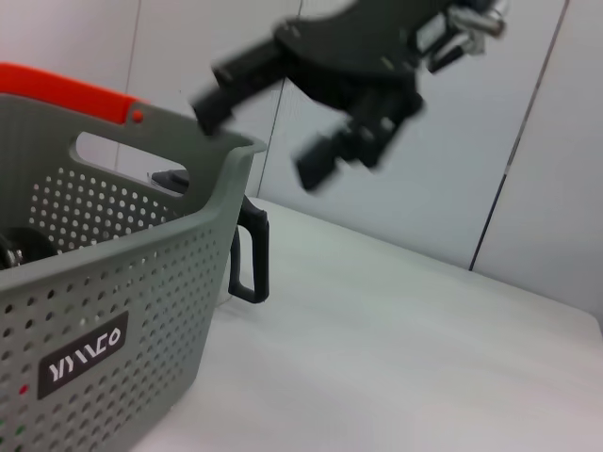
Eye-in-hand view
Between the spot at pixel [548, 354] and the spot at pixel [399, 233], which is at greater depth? spot at pixel [399, 233]
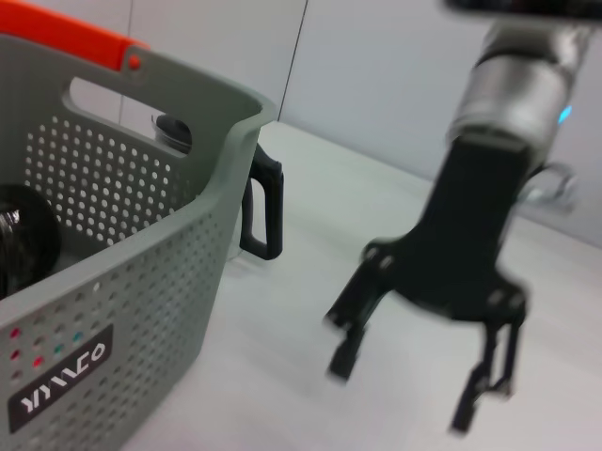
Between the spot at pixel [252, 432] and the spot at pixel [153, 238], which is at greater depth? spot at pixel [252, 432]
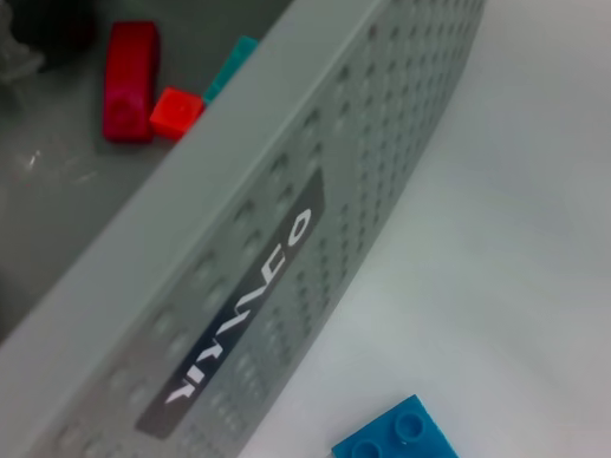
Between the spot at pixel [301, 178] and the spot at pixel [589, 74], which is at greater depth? spot at pixel [589, 74]
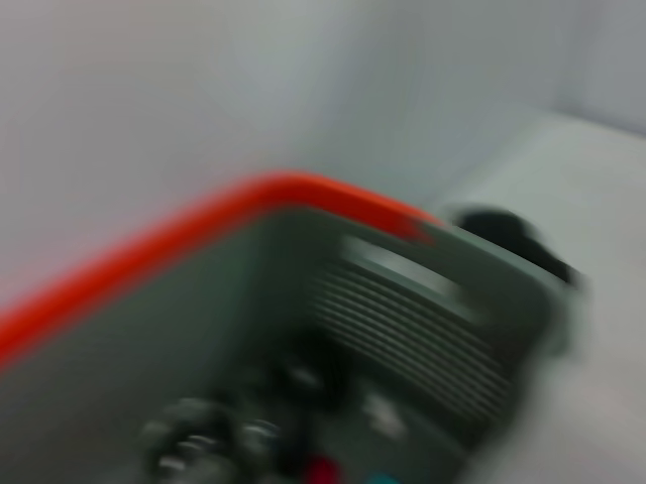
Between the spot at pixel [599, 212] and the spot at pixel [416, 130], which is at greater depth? spot at pixel [599, 212]
